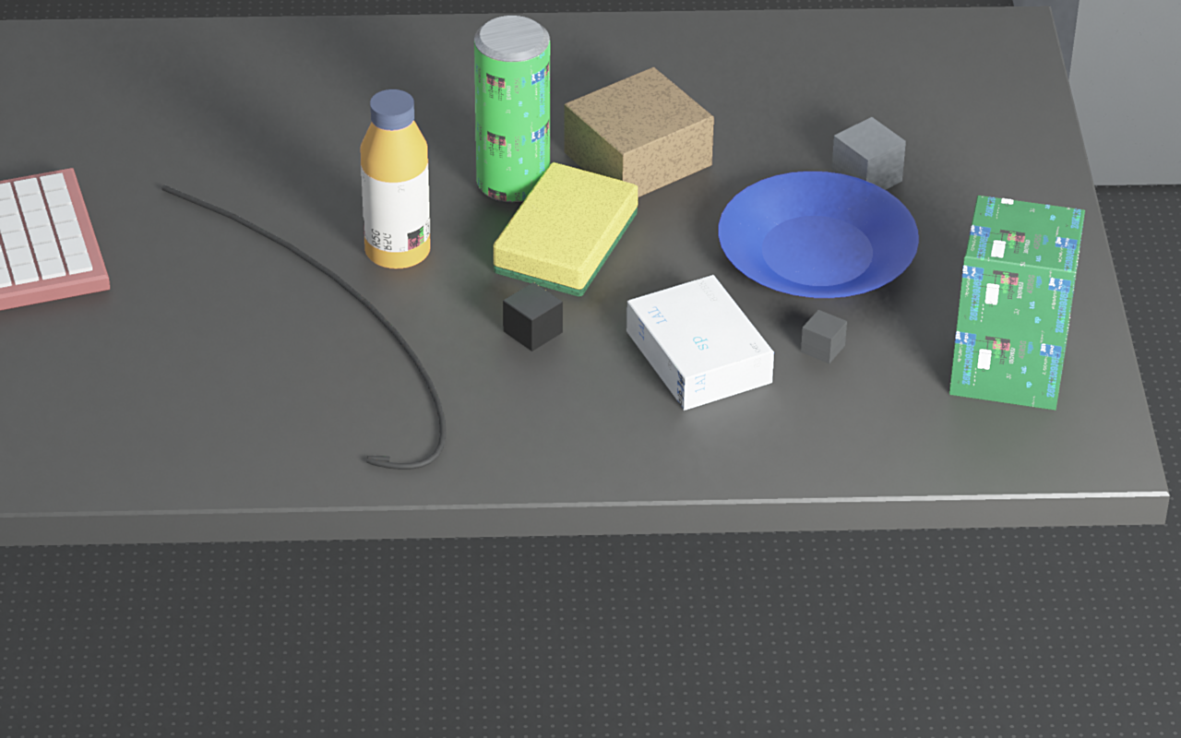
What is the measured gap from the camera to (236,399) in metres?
2.239

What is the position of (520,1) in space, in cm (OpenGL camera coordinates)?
(-7.7, 40.8, -367.6)

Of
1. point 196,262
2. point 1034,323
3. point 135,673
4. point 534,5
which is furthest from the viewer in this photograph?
point 534,5

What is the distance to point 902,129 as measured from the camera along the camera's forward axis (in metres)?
2.472

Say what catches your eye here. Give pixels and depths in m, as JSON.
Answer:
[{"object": "can", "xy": [511, 107], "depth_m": 2.339}, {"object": "plate", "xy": [818, 234], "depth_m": 2.371}]

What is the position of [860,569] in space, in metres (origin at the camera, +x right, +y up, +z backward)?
(0.246, -0.183, -3.013)

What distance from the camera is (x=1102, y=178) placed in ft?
11.246

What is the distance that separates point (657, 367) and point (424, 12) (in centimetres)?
147.2

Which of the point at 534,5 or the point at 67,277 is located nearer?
the point at 67,277

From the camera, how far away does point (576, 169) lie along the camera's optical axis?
2390 mm

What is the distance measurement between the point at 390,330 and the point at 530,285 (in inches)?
4.01

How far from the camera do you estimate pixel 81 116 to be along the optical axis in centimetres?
247.4

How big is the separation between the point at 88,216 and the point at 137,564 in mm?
706

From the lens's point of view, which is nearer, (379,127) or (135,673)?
(379,127)

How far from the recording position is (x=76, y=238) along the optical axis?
7.675 feet

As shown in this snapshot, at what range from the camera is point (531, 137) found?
236.2 cm

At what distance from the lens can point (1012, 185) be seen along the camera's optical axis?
242.2 cm

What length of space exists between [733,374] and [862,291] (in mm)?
126
